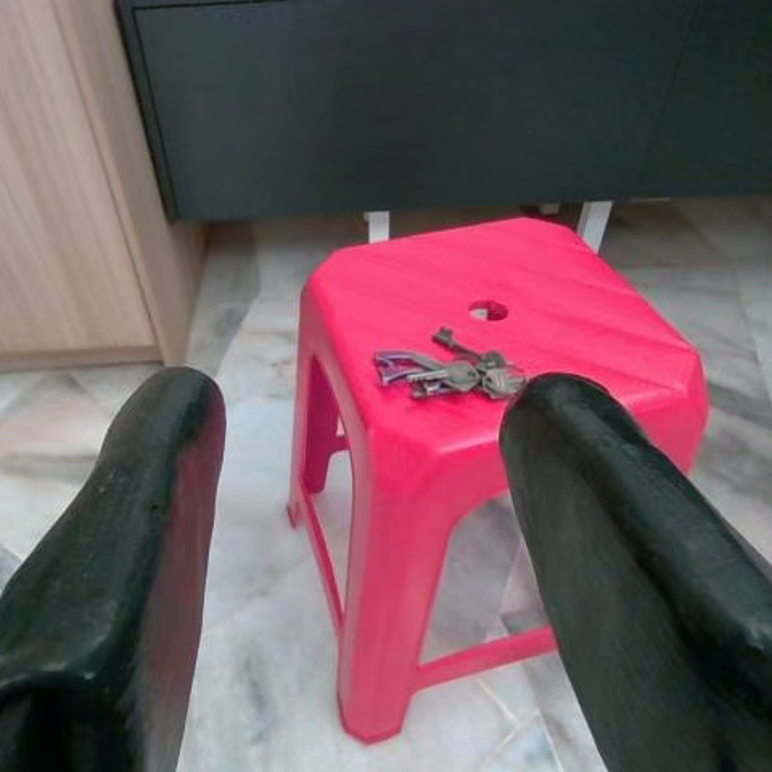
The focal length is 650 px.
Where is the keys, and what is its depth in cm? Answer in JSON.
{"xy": [449, 372], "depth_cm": 46.2}
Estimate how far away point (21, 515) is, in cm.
94.5
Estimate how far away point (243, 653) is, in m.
0.786
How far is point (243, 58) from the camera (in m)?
0.912
